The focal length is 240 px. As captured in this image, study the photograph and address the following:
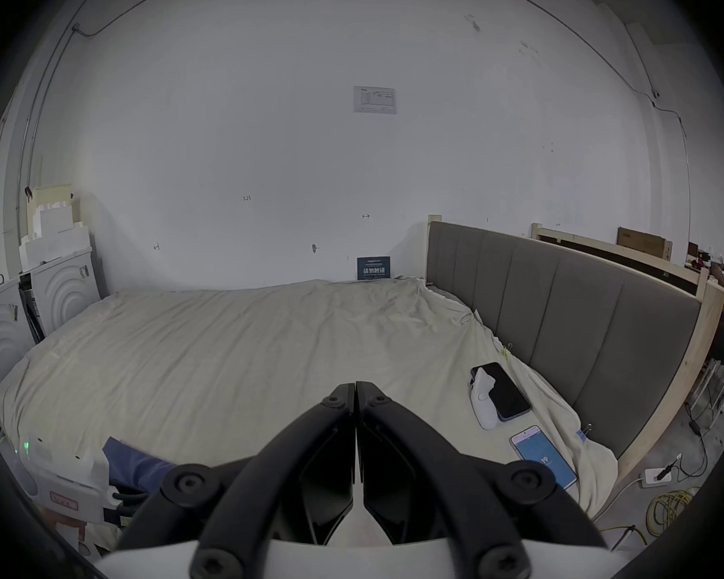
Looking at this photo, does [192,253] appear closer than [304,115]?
No

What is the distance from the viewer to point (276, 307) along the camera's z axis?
0.892 meters

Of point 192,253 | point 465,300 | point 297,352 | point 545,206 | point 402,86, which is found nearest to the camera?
point 297,352

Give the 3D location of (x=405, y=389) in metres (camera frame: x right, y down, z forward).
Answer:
(0.093, 0.215, 0.474)

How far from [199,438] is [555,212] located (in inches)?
83.98

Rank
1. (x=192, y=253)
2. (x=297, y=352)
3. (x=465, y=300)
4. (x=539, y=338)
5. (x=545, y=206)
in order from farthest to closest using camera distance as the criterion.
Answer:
1. (x=545, y=206)
2. (x=192, y=253)
3. (x=465, y=300)
4. (x=297, y=352)
5. (x=539, y=338)

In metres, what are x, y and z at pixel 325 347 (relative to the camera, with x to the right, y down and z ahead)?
(-0.099, 0.159, 0.631)

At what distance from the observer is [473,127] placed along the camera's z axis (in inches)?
41.33

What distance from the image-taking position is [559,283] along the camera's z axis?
38.0 centimetres

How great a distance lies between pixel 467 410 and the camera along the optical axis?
1.333 ft

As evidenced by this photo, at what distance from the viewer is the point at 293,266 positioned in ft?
3.933

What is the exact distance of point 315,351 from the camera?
0.616m

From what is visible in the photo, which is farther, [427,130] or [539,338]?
[427,130]

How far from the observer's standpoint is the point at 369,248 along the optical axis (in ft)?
4.005

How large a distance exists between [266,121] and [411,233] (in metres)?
0.964

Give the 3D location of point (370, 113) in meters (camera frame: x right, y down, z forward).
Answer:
(0.046, -0.890, 0.986)

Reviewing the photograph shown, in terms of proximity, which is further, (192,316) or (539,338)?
(192,316)

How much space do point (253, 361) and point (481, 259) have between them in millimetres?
728

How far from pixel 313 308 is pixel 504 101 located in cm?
164.2

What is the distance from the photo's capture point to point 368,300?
93.4 cm

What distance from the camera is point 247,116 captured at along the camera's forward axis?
907mm

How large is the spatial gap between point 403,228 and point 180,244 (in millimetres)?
1251

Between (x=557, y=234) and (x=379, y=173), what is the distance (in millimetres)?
1158
